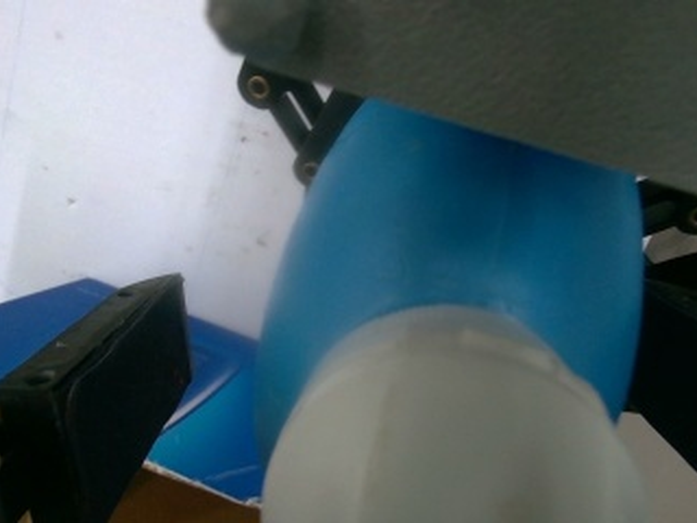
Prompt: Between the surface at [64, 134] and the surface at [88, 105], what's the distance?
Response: 30 mm

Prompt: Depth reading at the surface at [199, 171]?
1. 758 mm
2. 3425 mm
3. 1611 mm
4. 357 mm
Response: 4. 357 mm

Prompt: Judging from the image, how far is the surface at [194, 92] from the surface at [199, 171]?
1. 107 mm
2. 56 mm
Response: 2. 56 mm

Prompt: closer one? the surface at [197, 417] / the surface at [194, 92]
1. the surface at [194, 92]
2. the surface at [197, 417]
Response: 2. the surface at [197, 417]

